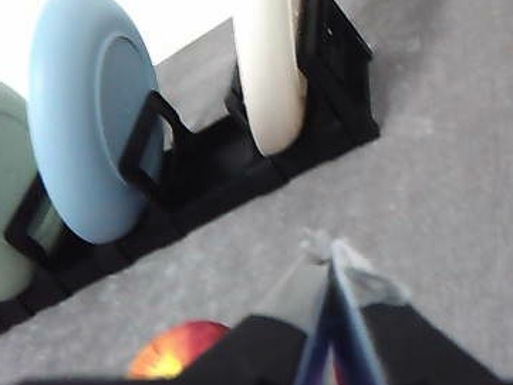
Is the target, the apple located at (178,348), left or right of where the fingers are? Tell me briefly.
Should be left.
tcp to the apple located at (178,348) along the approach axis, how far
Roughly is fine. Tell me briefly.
Looks like 13 cm.
